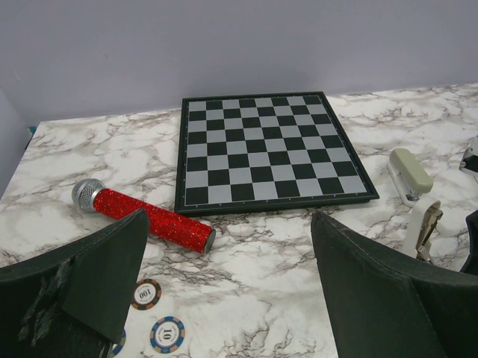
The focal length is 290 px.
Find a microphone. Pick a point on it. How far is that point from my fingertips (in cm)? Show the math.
Where the fingertips would meet: at (228, 219), depth ≈ 14.9 cm
Microphone: at (175, 227), depth ≈ 39.9 cm
Forward = object depth − fingertip depth = 39.9 − 14.9 = 25.0 cm
Right of the fingertips ≈ -8.4 cm
Down from the fingertips ≈ 4.3 cm
Straight-line distance = √(forward² + right² + down²) = √(25.0² + (-8.4)² + 4.3²) = 26.7 cm
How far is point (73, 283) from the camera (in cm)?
8.4
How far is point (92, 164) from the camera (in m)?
0.534
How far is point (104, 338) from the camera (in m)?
0.103
